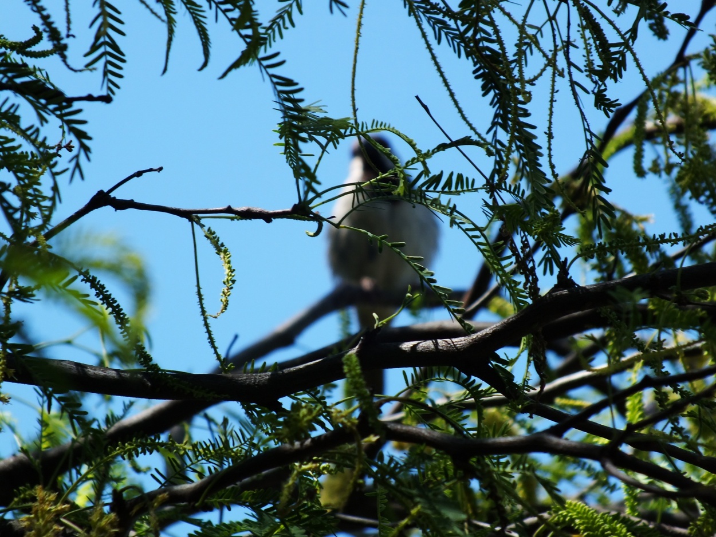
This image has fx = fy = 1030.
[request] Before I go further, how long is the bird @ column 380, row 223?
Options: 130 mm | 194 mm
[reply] 130 mm
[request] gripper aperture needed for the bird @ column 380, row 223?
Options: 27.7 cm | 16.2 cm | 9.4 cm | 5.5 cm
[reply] 5.5 cm
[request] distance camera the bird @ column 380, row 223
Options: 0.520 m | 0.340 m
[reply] 0.520 m
